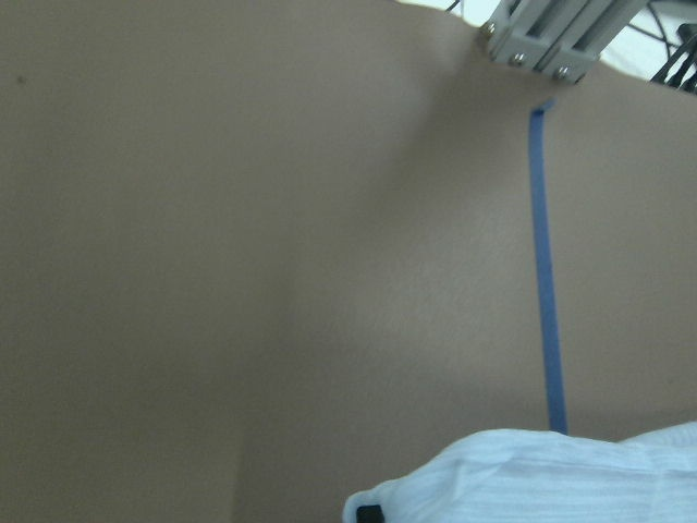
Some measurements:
**Looking at this photo, would you say the spot at pixel (x=241, y=102) is nearer to the camera than the spot at pixel (x=611, y=105)?**
Yes.

**Depth of the spot at pixel (x=48, y=132) from the viewer (inches)? Use a full sentence.**
Relative to the camera, the spot at pixel (x=48, y=132) sits at a depth of 9.3 inches.

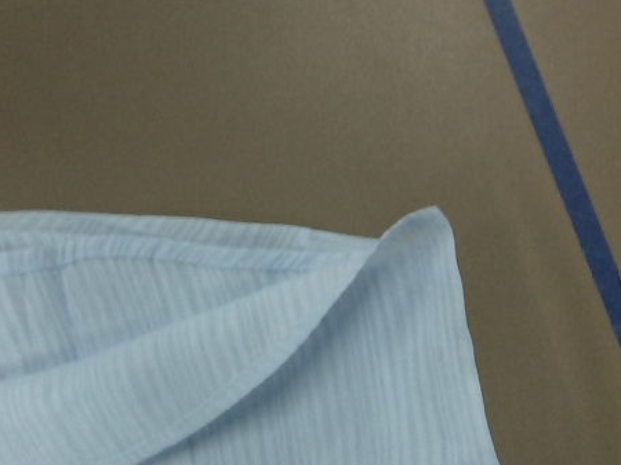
**Depth of the spot at pixel (x=227, y=309) from the viewer (inches)? Use a full sentence.**
Relative to the camera, the spot at pixel (x=227, y=309) sits at a depth of 10.2 inches.

